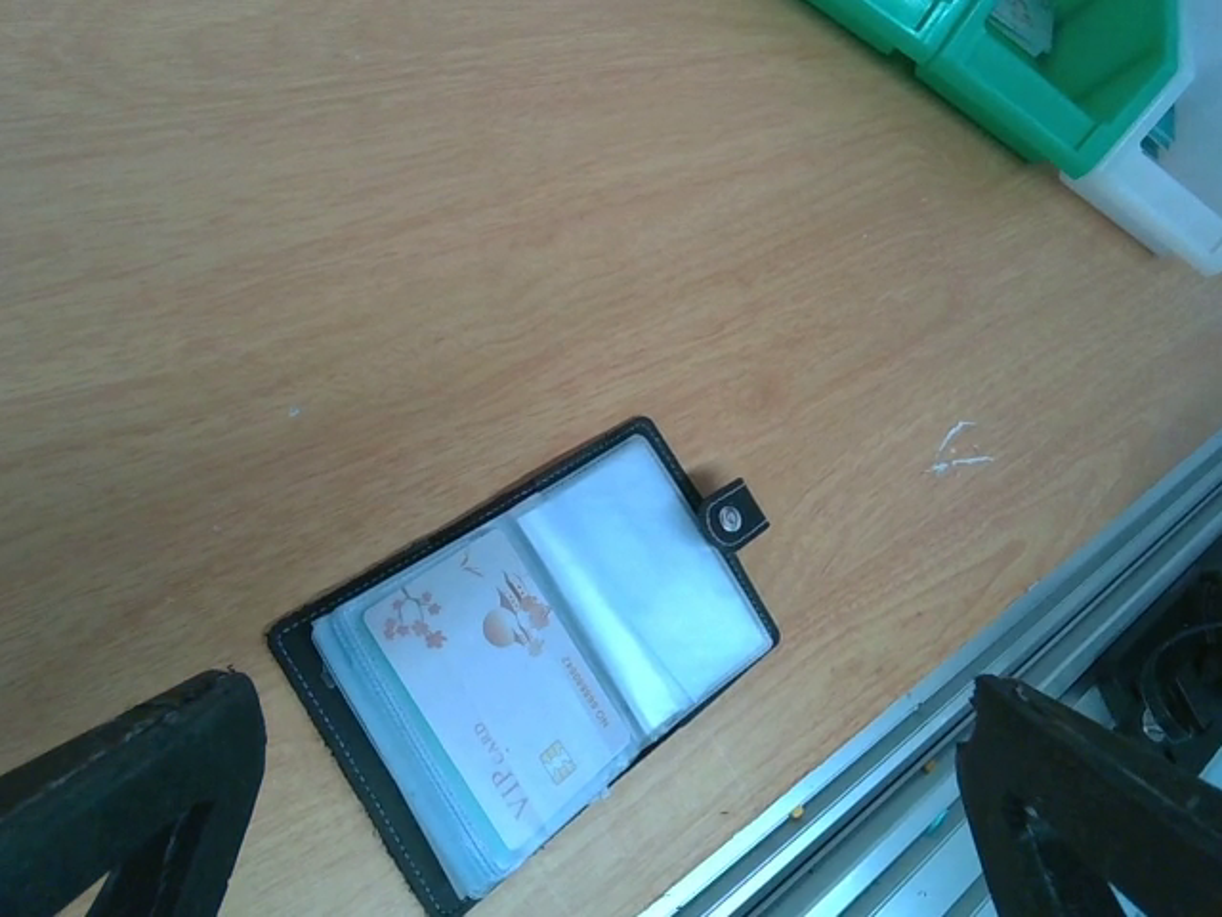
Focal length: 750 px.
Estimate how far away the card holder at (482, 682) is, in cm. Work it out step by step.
Real span: about 14.9 cm
Edge pixels: (349, 779), (731, 555)
Span in the image = sqrt((731 - 349)^2 + (779 - 555)^2) = 443 px
Depth = focal length * real span / span in the image = 750 * 14.9 / 443 = 25.2 cm
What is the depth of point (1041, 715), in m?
0.08
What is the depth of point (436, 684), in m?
0.23
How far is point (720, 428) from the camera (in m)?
0.31
